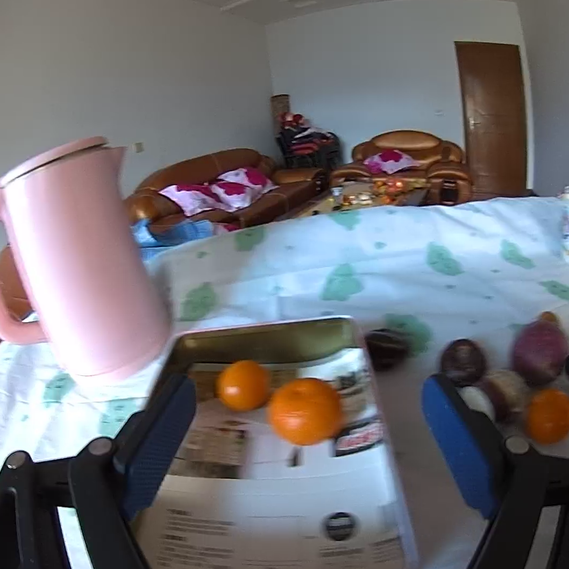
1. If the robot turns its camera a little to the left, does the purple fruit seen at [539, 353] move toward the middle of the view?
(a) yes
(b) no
b
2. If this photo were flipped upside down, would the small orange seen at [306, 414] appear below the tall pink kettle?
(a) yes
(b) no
b
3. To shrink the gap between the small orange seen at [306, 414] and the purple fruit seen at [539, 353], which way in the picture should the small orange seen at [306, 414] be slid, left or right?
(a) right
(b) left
a
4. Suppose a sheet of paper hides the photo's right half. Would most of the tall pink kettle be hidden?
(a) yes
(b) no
b
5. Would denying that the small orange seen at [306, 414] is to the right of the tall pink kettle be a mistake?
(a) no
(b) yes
b
